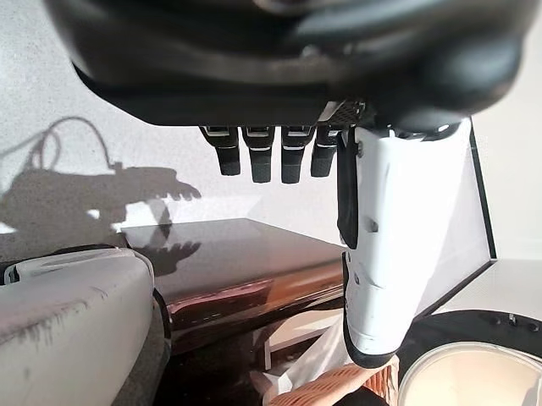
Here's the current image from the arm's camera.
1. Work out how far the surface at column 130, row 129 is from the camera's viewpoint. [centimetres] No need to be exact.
45 cm.
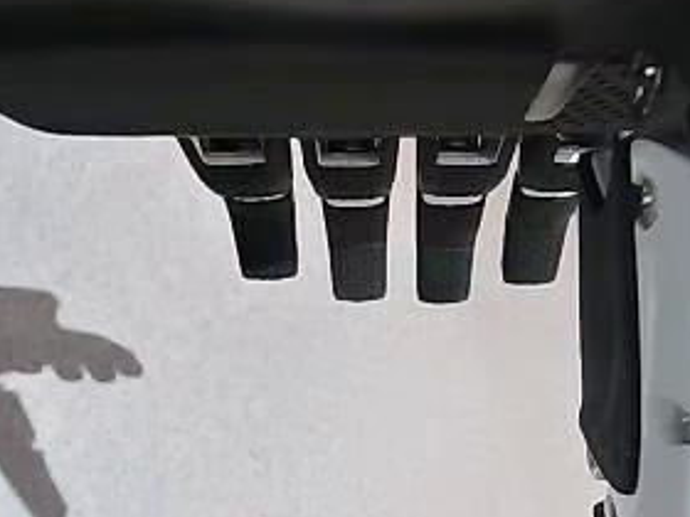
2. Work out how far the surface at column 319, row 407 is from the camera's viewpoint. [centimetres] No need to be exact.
54 cm.
